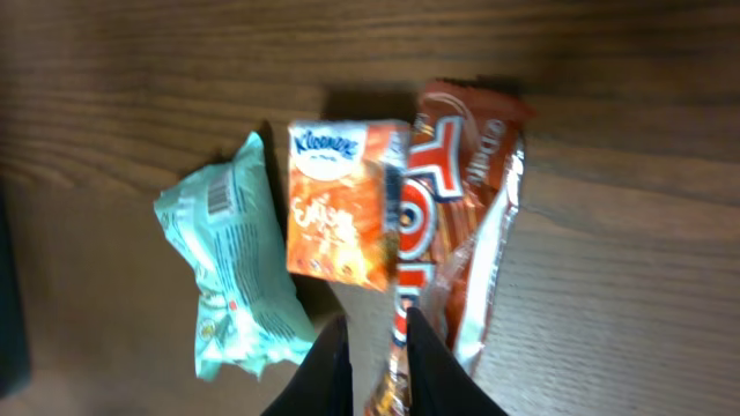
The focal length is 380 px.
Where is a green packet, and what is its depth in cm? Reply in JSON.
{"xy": [256, 333], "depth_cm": 18.3}
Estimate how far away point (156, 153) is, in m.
0.246
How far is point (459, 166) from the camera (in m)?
0.138
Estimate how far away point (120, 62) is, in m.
0.245
